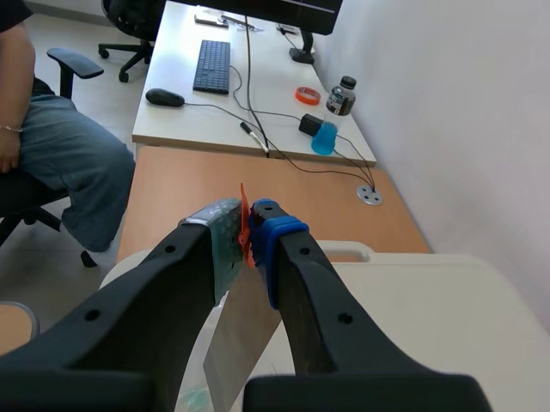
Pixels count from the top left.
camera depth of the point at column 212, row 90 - 105.4 cm
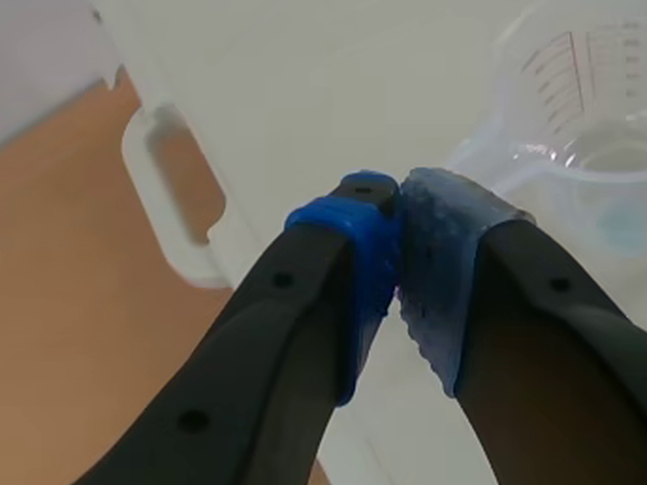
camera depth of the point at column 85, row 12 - 75.9 cm
